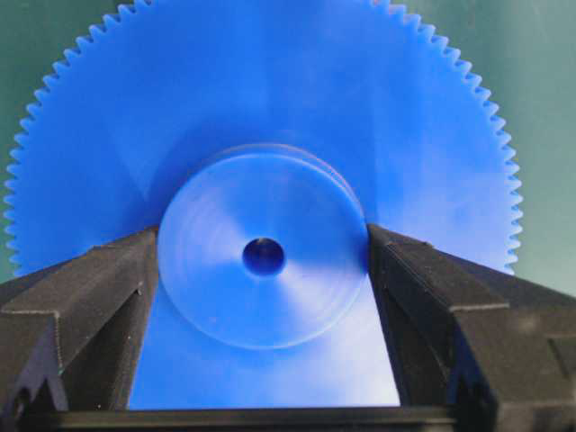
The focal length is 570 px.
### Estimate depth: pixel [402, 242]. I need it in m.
Depth: 0.143 m.

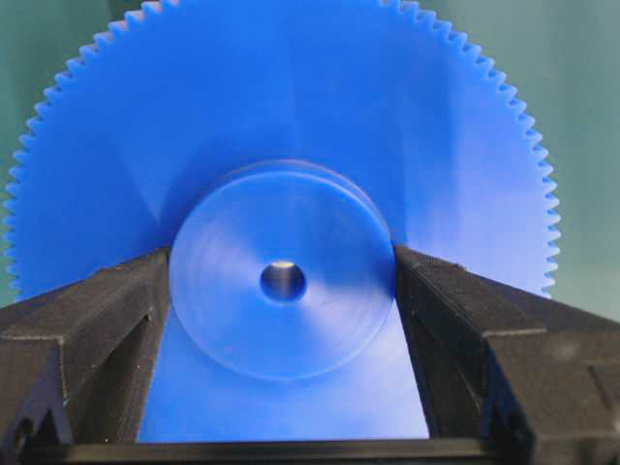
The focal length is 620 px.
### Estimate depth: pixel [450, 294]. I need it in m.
Depth: 0.121 m.

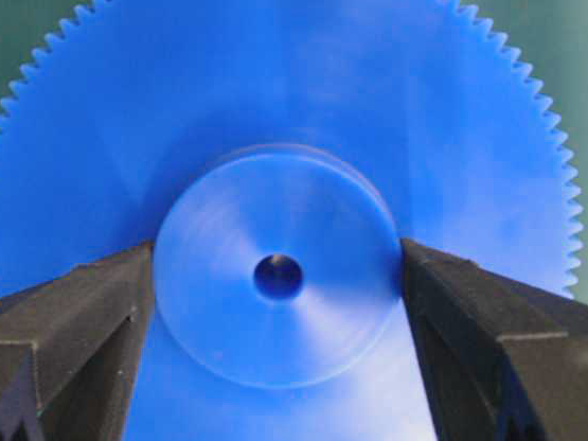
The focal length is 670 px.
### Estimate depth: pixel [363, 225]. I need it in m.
Depth: 0.161 m.

